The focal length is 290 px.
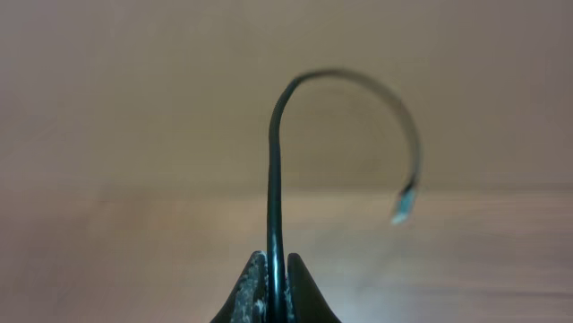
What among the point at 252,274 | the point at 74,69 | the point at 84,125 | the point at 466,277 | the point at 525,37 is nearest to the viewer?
the point at 252,274

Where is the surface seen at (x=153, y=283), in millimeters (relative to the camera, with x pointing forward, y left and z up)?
(468, 212, -199)

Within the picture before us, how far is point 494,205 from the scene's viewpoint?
1.546 feet

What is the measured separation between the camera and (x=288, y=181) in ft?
1.811

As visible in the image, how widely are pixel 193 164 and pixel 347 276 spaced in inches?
12.80

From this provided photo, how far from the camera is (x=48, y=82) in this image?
406 millimetres

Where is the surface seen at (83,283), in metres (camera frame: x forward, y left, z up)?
(0.482, 0.336, -0.207)

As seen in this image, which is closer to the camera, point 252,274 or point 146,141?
point 252,274

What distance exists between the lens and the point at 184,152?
0.507 meters

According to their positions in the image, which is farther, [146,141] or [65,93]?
[146,141]

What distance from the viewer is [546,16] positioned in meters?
0.294

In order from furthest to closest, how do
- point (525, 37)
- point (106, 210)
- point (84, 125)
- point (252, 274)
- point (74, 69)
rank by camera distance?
point (106, 210) → point (84, 125) → point (74, 69) → point (525, 37) → point (252, 274)

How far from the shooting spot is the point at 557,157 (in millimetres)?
455

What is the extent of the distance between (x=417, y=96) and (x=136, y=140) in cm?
44.3

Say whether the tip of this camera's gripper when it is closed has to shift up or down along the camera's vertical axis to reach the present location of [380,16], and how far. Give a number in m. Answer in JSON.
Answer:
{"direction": "up", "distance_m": 0.187}

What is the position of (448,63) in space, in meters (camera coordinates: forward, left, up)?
(0.342, -0.195, 0.115)

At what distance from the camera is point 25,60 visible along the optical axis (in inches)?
14.90

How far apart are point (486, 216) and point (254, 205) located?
386 mm

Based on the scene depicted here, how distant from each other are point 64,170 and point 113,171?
103 millimetres

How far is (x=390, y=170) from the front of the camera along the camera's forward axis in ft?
1.670

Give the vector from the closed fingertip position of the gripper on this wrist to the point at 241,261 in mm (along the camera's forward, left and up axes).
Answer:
(376, 69, -129)

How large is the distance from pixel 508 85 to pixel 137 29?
1.495 feet

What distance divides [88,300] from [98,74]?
1.170ft

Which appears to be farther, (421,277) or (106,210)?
(106,210)

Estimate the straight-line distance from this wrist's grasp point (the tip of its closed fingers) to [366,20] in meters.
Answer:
0.297

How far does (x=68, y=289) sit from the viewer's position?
18.91 inches

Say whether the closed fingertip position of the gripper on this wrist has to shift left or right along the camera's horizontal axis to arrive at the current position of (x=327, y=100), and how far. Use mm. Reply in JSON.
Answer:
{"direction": "right", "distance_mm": 60}
